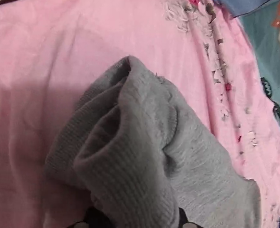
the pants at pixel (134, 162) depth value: 71mm
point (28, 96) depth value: 104mm
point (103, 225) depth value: 75mm
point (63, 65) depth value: 122mm
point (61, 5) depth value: 132mm
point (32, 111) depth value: 104mm
